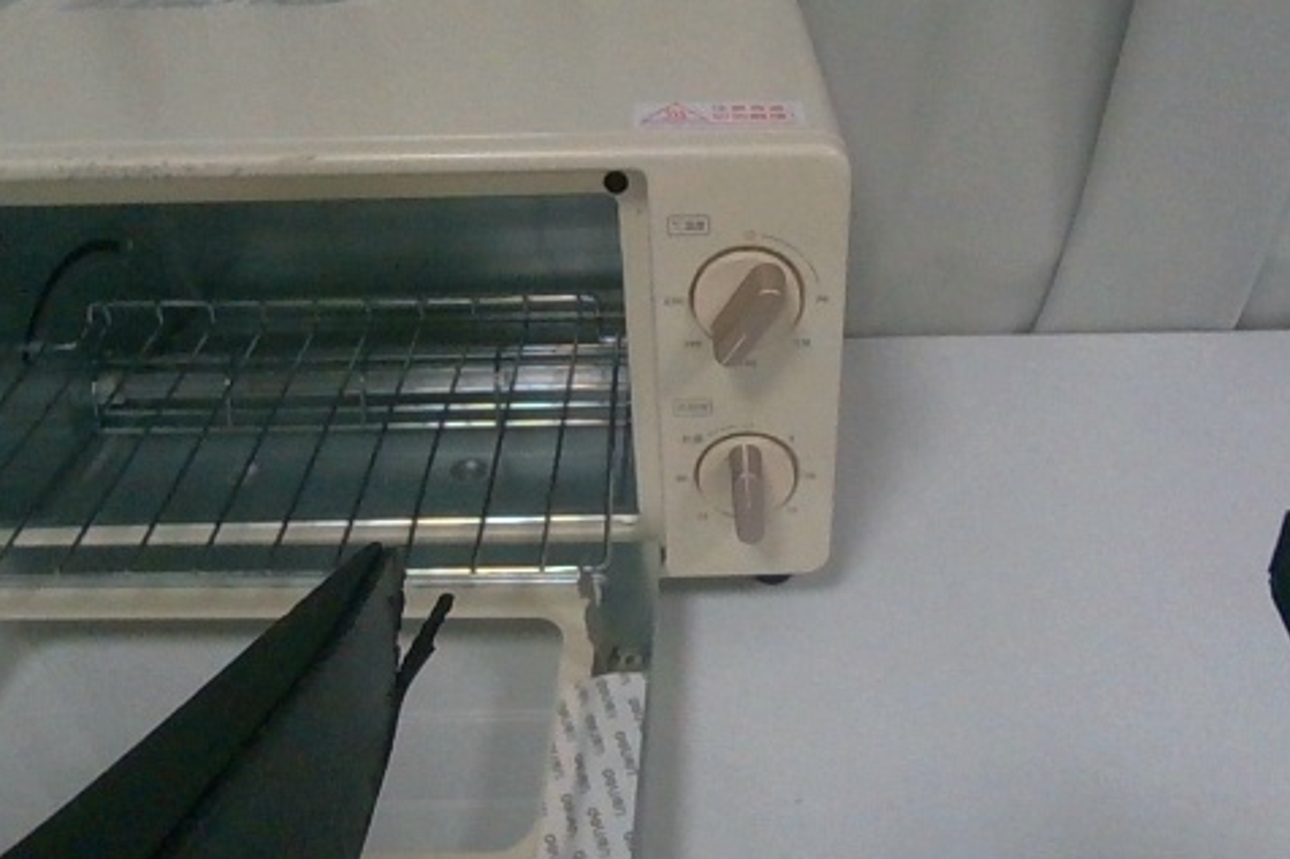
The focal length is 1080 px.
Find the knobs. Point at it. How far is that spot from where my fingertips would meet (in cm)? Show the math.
Where the fingertips would meet: at (794, 551), depth ≈ 10.0 cm
Knobs: at (749, 307), depth ≈ 33.6 cm
Ahead = object depth - fingertip depth = 33.6 - 10.0 = 23.6 cm
Right of the fingertips ≈ 0.4 cm
Down from the fingertips ≈ -2.3 cm
Straight-line distance = √(ahead² + right² + down²) = √(23.6² + 0.4² + (-2.3)²) = 23.7 cm
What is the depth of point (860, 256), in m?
0.58
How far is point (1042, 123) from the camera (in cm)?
53.7
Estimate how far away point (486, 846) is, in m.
0.35
